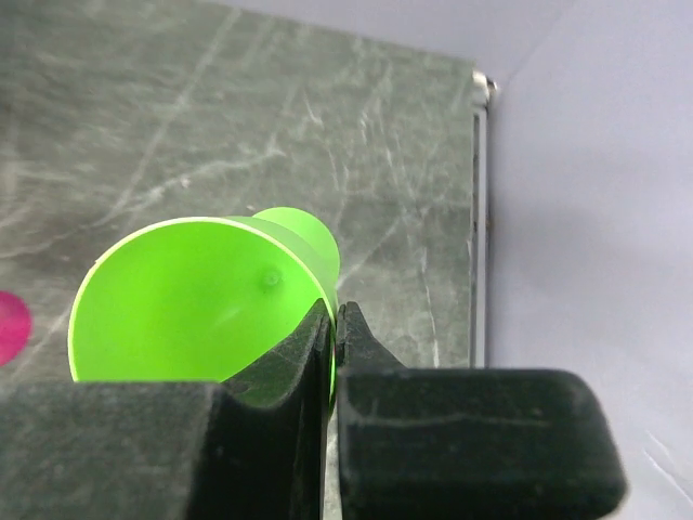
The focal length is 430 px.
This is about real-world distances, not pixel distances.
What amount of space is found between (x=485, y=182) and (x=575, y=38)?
186 mm

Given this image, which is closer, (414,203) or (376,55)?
(414,203)

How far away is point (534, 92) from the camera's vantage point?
1.687 ft

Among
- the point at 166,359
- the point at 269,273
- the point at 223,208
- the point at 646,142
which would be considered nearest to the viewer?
the point at 166,359

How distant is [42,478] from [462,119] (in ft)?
1.95

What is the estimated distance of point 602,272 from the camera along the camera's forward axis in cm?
36.0

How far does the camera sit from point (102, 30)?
0.50 m

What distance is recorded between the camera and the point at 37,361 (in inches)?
15.61

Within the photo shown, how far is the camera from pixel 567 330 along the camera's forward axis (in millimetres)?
393

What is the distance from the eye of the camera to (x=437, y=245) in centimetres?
50.8

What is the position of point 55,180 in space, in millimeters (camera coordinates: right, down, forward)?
(-315, -81, 444)

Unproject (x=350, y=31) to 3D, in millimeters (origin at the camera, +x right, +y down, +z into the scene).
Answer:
(-6, -302, 568)

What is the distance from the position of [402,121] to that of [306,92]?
0.413ft

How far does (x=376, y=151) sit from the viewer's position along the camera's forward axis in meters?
0.53

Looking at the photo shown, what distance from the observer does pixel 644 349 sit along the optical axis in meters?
0.31

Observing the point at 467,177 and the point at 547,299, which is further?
the point at 467,177

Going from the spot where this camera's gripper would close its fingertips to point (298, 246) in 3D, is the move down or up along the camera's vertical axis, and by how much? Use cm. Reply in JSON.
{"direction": "up", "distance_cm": 2.0}

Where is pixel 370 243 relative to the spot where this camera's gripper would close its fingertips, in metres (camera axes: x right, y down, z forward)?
(0.022, -0.033, 0.343)

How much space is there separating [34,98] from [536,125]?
0.57 m

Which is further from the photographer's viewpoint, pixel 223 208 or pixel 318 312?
pixel 223 208

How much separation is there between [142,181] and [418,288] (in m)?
0.33

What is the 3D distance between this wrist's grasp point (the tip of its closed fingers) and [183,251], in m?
0.07

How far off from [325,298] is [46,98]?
1.678ft

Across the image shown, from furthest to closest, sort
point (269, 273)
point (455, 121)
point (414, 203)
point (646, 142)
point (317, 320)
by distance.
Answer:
point (455, 121) → point (414, 203) → point (646, 142) → point (269, 273) → point (317, 320)

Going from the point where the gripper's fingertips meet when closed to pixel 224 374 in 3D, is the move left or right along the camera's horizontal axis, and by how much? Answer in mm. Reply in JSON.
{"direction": "left", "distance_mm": 51}

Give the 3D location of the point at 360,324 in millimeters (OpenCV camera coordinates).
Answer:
(1, 18, 116)

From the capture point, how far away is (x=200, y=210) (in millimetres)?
466
